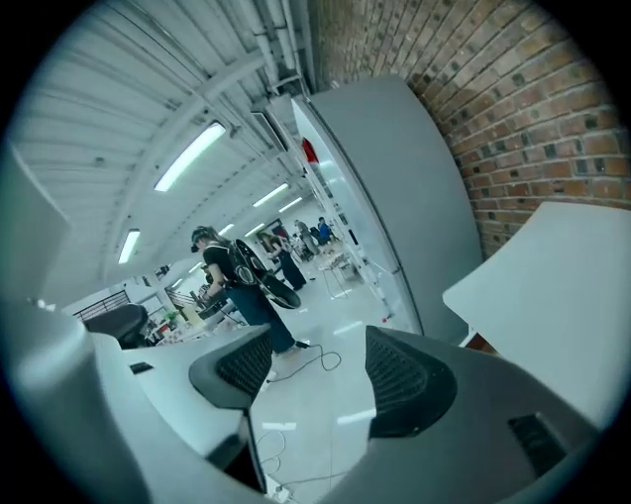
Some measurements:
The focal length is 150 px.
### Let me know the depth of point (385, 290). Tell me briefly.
The camera's distance to point (385, 290) comes out to 0.91 meters.

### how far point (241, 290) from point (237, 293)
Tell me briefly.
The distance separating point (241, 290) and point (237, 293) is roughly 0.05 meters.

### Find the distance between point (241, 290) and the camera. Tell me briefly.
The camera's distance to point (241, 290) comes out to 1.25 meters.

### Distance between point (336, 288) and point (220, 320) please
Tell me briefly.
The straight-line distance between point (336, 288) and point (220, 320) is 1.69 meters.

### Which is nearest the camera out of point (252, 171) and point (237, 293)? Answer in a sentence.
Between point (252, 171) and point (237, 293), the one that comes first in depth is point (237, 293).

